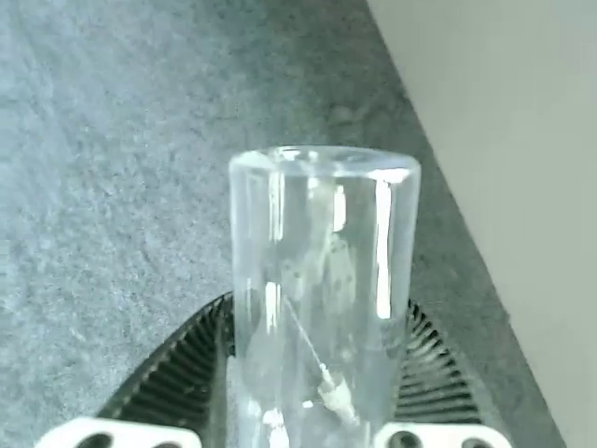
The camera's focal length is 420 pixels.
Query: Figure out whether point <548, 87> or the grey carpet at <92, 186> is nearer the camera.
Result: the grey carpet at <92, 186>
Query: Which one is closer to the lens, point <135, 98> or point <447, 247>, in this image?
Result: point <135, 98>
Query: Find the distance between point <69, 164> and the camera. Give it in mm.
Result: 269 millimeters
Query: How far do you reckon the grey carpet at <92, 186> is from point <135, 98> (mm)?
Result: 70 millimeters
